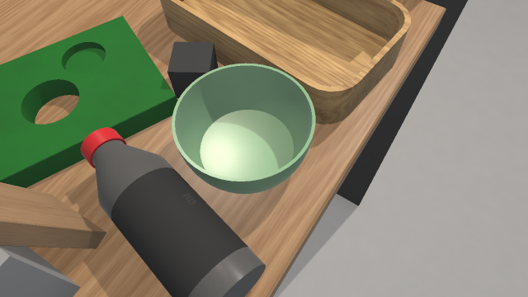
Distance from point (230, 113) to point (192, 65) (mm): 51
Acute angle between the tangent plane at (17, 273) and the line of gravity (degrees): 0
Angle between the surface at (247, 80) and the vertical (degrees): 9
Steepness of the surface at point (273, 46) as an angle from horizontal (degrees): 0
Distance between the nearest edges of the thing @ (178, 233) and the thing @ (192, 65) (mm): 64
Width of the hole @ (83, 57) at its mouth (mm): 40
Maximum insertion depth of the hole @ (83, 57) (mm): 8
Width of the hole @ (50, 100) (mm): 48
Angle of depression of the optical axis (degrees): 59
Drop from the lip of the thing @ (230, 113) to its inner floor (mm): 44
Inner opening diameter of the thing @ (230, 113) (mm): 99
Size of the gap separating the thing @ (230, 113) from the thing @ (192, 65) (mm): 11
